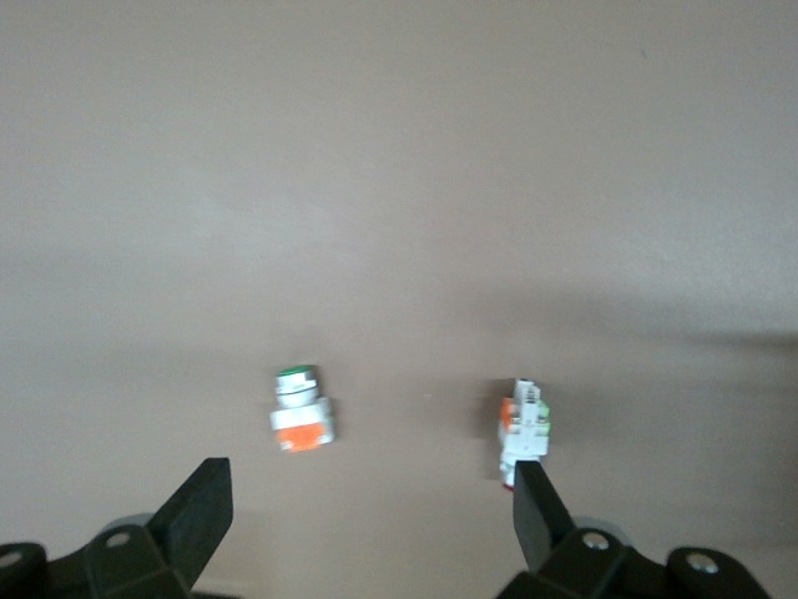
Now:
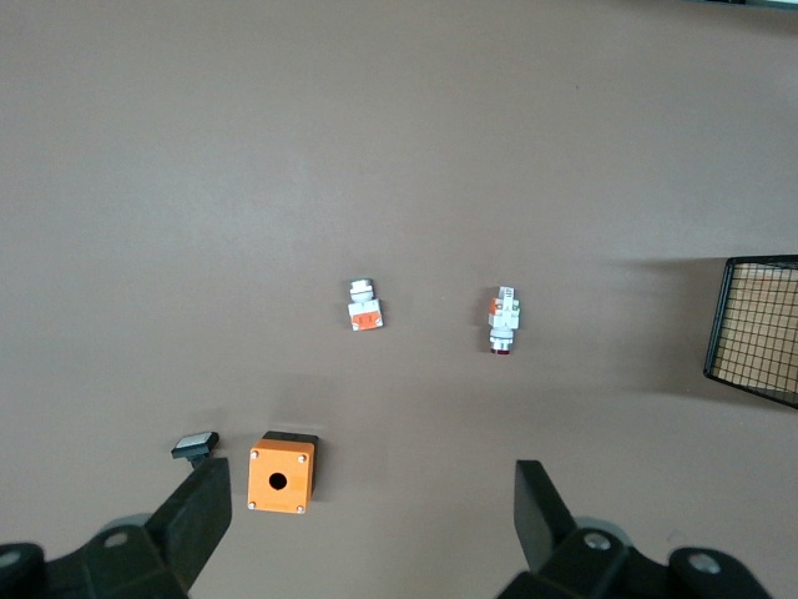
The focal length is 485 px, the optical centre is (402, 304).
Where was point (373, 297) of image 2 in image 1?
[316, 397]
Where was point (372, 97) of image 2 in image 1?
[309, 81]
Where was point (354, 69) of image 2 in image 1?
[281, 36]
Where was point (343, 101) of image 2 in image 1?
[264, 88]
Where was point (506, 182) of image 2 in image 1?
[526, 211]
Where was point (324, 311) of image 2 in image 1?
[245, 414]
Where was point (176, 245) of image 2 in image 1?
[22, 314]
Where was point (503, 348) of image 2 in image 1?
hidden
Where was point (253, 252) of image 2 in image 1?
[136, 325]
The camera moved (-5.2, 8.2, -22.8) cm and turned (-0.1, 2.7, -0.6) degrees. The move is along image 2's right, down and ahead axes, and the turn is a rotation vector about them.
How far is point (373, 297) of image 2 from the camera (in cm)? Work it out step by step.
In image 1: (316, 397)
Lens distortion: small
Corrected for the turn = (316, 397) rotated by (0.1, -2.7, 0.6) degrees = (291, 396)
Shift in y = 396 - 297 = 99 px
Pixels from centre = 396 - 304 = 92 px
Depth = (focal length · move down - pixels from centre · move ahead) / shift = (485 · 8.2 - 92 · (-22.8)) / 99 = (3977 - (-2097.6)) / 99 = 6074.6 / 99 = 61.4 cm
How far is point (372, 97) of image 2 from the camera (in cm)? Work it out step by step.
In image 1: (309, 81)
Lens distortion: small
Corrected for the turn = (309, 81) rotated by (0.1, -2.7, 0.6) degrees = (287, 77)
Shift in x = 287 - 372 = -85 px
Pixels from centre = 287 - 402 = -115 px
Depth = (focal length · move right - pixels from centre · move ahead) / shift = (485 · (-5.2) - (-115) · (-22.8)) / (-85) = (-2522 - 2622) / (-85) = -5144 / (-85) = 60.5 cm
